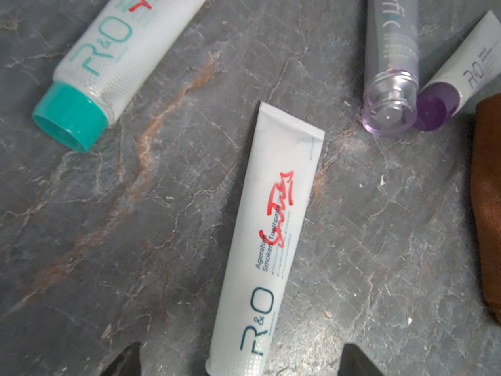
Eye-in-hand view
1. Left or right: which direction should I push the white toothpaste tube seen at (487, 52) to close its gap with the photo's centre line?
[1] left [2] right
[1] left
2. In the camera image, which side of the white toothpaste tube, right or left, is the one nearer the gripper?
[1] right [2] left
[2] left
